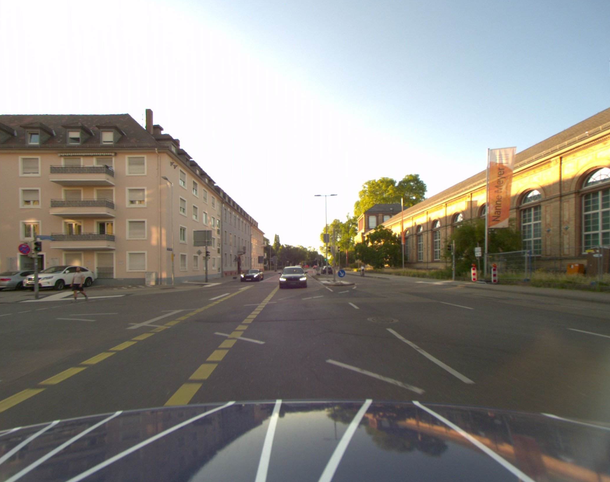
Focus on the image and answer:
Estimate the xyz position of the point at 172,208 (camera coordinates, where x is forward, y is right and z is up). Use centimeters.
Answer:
(2234, -1160, 273)

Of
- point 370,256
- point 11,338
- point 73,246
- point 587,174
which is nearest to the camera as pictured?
point 11,338

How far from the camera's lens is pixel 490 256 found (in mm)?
21550

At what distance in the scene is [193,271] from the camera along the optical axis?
26.5 meters

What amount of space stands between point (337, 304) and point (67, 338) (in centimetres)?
918

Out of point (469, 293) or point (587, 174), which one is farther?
point (587, 174)

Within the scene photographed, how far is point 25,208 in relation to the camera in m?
20.1

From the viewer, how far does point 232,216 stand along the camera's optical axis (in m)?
43.8

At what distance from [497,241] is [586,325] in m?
16.4

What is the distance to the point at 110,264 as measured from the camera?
20.5 metres

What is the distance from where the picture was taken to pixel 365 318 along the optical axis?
8311 millimetres

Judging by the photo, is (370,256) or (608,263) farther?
(370,256)

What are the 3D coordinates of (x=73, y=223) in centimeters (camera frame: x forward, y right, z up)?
(2056, -1937, 148)

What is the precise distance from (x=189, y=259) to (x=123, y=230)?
21.3 feet

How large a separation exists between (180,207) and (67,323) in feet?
59.0

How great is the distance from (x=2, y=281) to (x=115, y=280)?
6.55m

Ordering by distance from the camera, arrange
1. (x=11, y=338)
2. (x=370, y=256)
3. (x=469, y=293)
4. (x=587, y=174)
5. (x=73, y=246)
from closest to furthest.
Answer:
(x=11, y=338) < (x=469, y=293) < (x=73, y=246) < (x=587, y=174) < (x=370, y=256)

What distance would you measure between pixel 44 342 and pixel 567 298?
2001 centimetres

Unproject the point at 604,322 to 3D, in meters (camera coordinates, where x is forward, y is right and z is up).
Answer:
(8.58, 8.72, -2.45)

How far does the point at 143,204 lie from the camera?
2161 cm

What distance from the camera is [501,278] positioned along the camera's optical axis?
20.2 meters

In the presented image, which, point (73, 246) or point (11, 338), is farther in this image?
point (73, 246)

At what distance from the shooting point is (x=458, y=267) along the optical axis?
81.5ft
